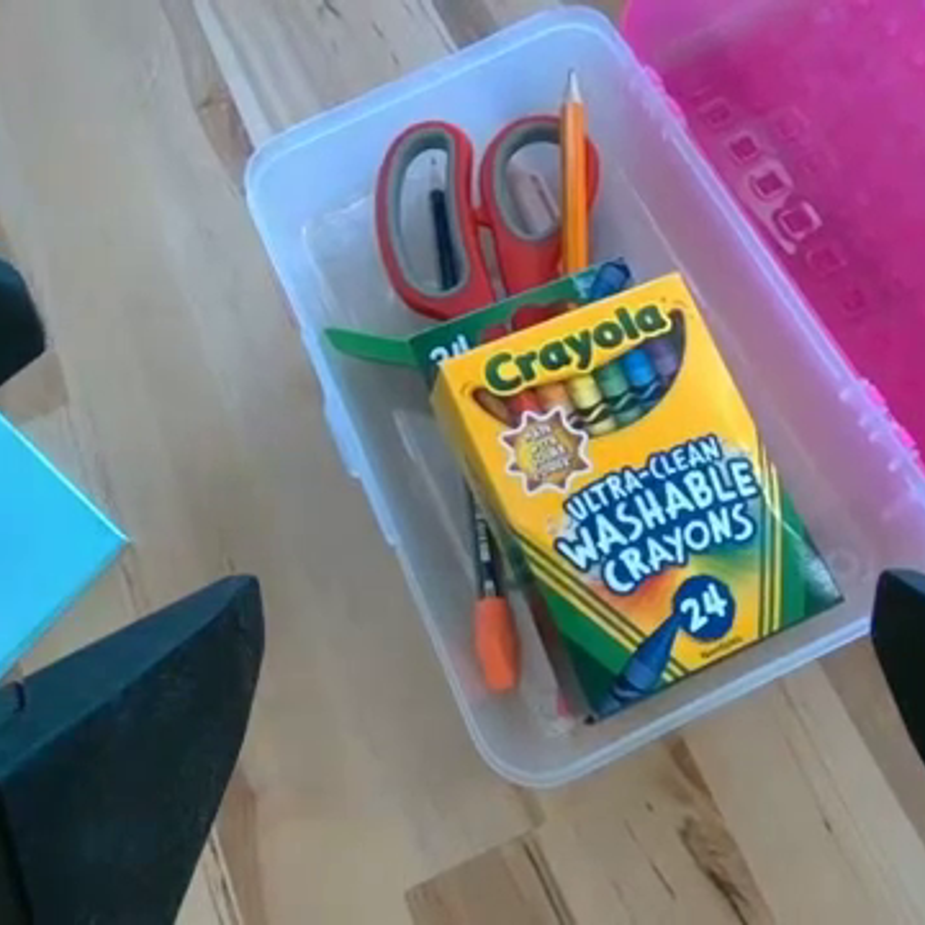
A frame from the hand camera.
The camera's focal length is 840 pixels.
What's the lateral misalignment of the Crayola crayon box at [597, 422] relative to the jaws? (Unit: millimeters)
My estimate is 14 millimeters right.
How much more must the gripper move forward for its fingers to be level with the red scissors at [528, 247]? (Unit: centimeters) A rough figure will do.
17 centimeters forward.
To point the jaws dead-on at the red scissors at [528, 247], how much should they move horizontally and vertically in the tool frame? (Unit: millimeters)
Shift 2 millimeters left and 28 millimeters up.
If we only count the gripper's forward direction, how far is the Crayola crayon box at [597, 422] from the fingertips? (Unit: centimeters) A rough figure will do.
Approximately 10 centimeters.
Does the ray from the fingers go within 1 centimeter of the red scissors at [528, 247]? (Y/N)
N
